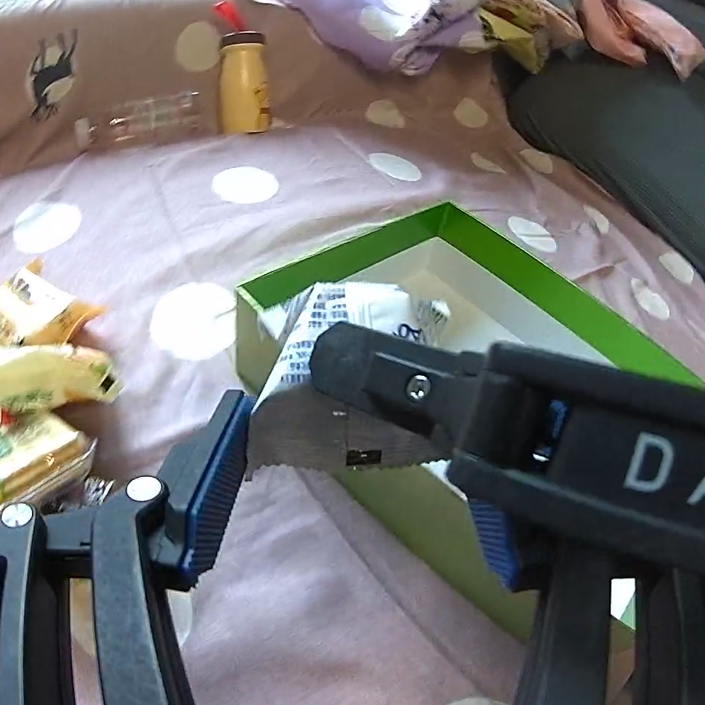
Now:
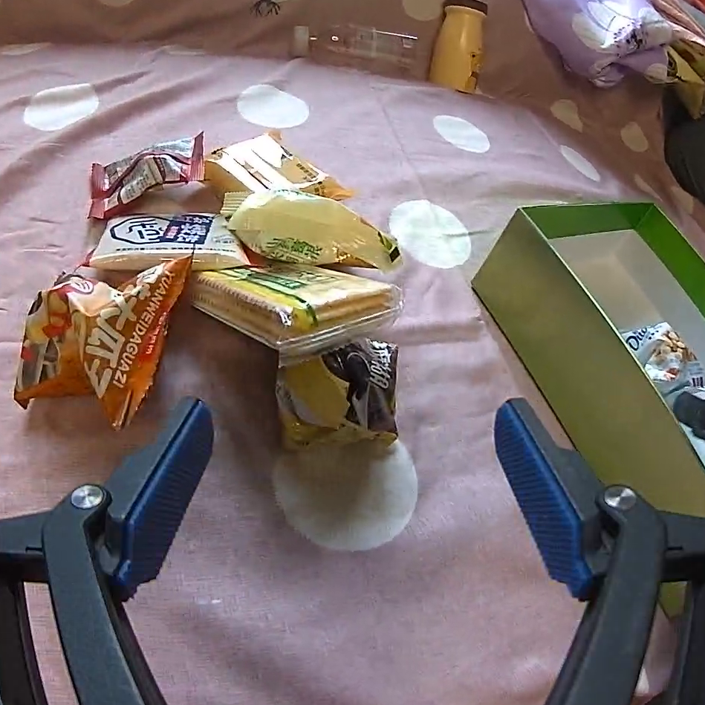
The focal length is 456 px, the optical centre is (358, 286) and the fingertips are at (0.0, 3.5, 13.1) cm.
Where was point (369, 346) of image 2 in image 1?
[86, 489]
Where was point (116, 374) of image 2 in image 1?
out of view
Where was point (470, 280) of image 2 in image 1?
[234, 363]
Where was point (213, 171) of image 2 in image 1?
out of view
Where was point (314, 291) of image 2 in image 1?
[8, 460]
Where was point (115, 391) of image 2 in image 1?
out of view
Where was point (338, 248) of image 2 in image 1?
[65, 387]
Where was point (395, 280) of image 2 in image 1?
[147, 391]
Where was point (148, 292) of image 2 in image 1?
out of view
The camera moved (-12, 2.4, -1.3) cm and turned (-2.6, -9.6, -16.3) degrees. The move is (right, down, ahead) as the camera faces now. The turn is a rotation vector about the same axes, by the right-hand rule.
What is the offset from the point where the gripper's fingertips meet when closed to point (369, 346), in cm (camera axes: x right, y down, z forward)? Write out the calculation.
Match in image 1: (86, 489)
Lens distortion: too large to triangulate
Depth ≈ 20.0 cm
Right of the camera = (x − centre x) × depth / focal length = (369 − 358) × 20.0 / 456 = 0.5 cm
Down from the camera = (y − centre y) × depth / focal length = (346 − 286) × 20.0 / 456 = 2.6 cm
Offset = (right, down, depth) − fingertips = (0.5, 2.6, 20.0) − (0.0, 3.5, 13.1) = (0.5, -0.9, 6.9) cm
Between the fingers? no
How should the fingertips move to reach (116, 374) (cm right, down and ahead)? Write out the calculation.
Match in image 1: out of view, so can't triangulate
Depth ≈ 15.6 cm
Right of the camera ≈ -9.4 cm
Down from the camera ≈ 3.4 cm
Offset = (right, down, depth) − fingertips = (-9.4, 3.4, 15.6) − (0.0, 3.5, 13.1) = (-9.4, -0.1, 2.5) cm
Between the fingers? no
